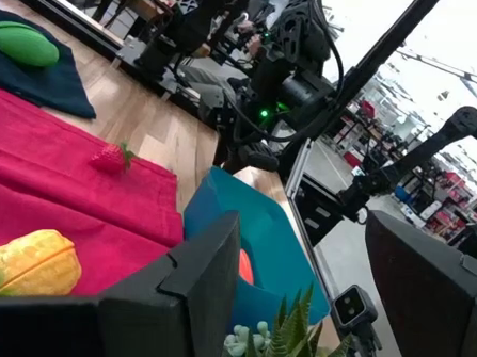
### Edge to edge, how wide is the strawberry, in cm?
About 3.6 cm.

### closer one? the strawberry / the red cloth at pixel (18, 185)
The red cloth is closest.

